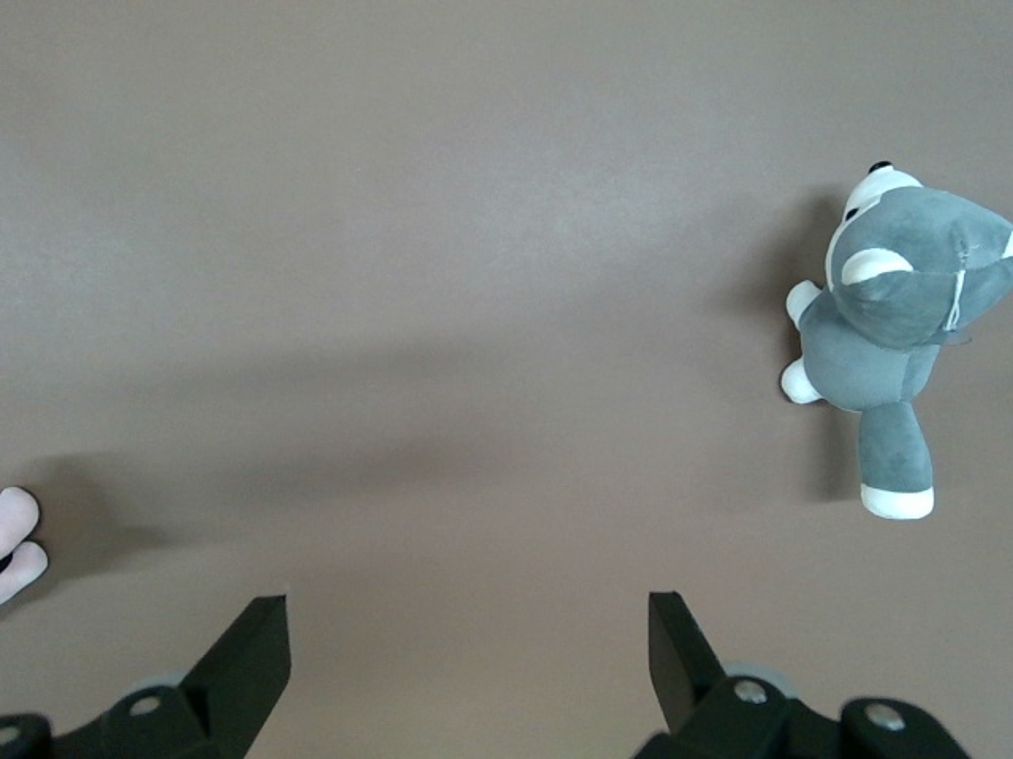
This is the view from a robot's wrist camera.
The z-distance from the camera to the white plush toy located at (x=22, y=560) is 55 cm.
